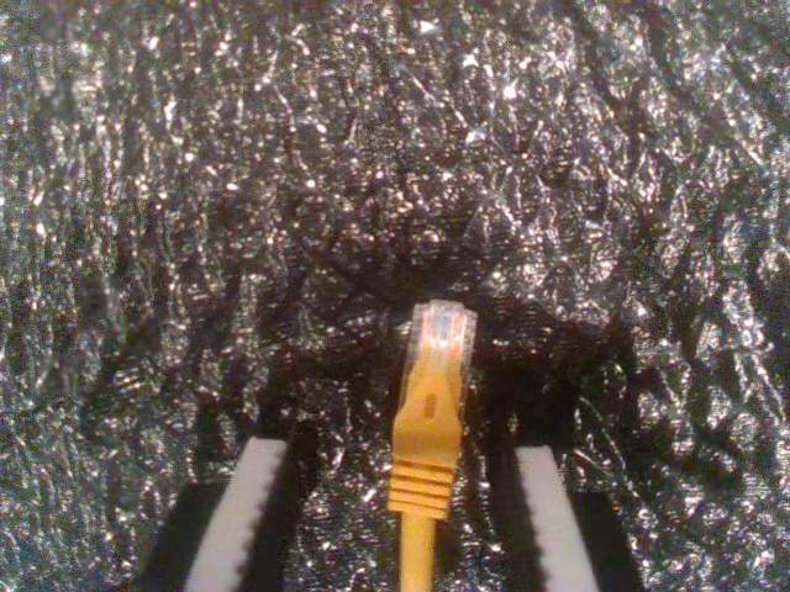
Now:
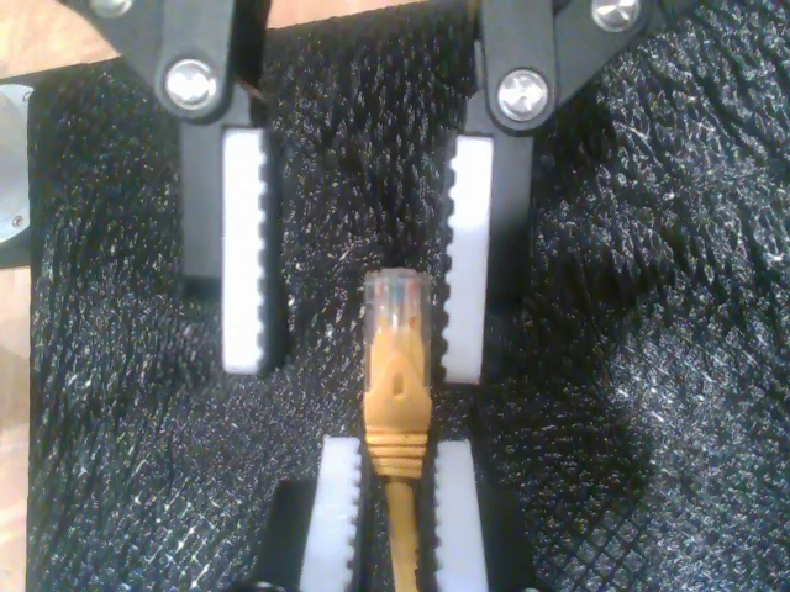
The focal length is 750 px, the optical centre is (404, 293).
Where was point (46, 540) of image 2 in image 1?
out of view
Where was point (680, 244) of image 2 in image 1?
out of view
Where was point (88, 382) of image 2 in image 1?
out of view
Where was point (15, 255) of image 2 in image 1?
out of view
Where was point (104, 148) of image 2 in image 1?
out of view
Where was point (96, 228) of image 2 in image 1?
out of view
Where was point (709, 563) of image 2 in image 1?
out of view
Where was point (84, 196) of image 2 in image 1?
out of view
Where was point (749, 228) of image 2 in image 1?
out of view
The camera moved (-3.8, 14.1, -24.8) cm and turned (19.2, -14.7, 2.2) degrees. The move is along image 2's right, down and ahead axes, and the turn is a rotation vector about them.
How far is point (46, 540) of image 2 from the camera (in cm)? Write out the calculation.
Same point in image 1: out of view, so can't triangulate
Depth by eye ≈ 40.4 cm
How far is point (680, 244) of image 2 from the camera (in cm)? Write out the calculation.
Same point in image 1: out of view, so can't triangulate
Depth by eye ≈ 35.4 cm
